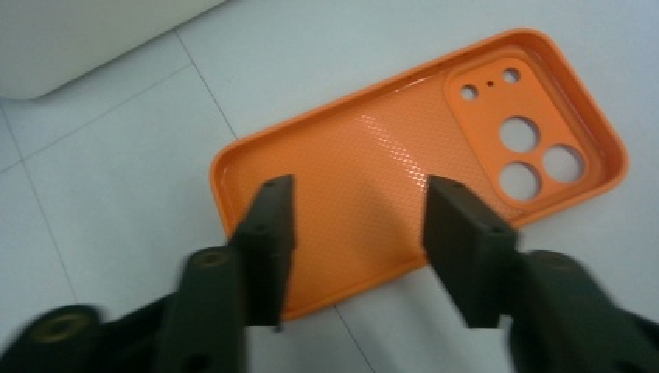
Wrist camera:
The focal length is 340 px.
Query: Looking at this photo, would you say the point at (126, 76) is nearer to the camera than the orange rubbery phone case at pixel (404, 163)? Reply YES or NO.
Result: NO.
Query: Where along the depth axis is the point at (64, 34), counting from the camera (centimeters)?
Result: 14 centimeters.
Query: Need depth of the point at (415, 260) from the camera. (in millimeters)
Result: 133 millimeters.
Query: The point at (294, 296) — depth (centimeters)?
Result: 13 centimeters.
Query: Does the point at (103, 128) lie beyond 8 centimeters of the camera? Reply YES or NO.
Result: YES.
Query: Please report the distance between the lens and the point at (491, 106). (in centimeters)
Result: 15 centimeters.
